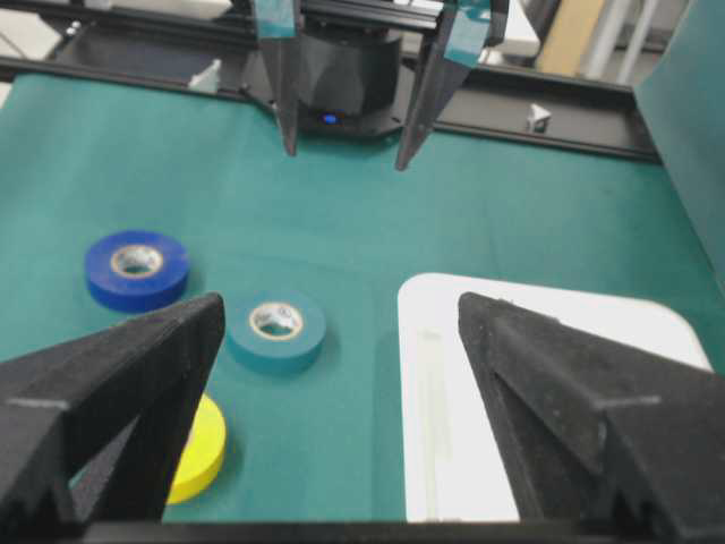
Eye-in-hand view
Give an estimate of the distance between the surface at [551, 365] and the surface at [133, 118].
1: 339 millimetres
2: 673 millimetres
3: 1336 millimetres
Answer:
2
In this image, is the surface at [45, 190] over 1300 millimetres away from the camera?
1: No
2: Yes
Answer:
1
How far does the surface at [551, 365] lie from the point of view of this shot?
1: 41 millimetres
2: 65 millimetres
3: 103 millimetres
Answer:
3
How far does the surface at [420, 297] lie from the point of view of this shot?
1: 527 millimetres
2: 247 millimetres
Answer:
1
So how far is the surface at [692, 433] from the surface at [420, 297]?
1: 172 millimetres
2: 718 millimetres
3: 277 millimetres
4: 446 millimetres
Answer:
4
